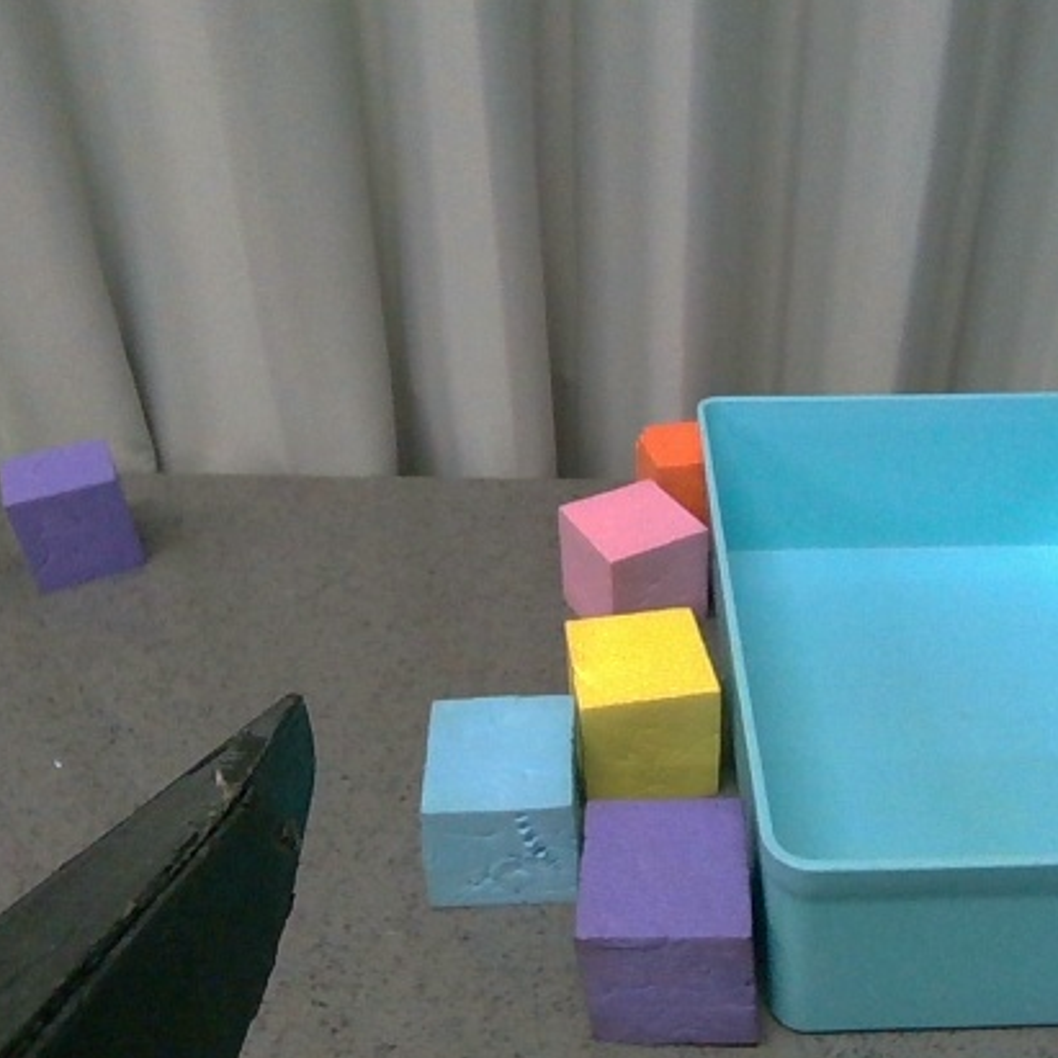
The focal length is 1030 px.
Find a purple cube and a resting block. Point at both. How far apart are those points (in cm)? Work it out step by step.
Purple cube: at (665, 912), depth ≈ 34.0 cm
Resting block: at (65, 495), depth ≈ 57.7 cm
Gap across the image ≈ 35.9 cm
Depth gap = 57.7 − 34.0 = 23.7 cm
Straight-line distance = √(gap across the image² + depth gap²) = √(35.9² + 23.7²) = 43.0 cm
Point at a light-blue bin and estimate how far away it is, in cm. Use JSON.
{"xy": [974, 585], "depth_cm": 59.9}
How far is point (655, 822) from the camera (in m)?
0.375
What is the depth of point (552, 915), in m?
0.409
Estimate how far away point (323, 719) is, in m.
0.507
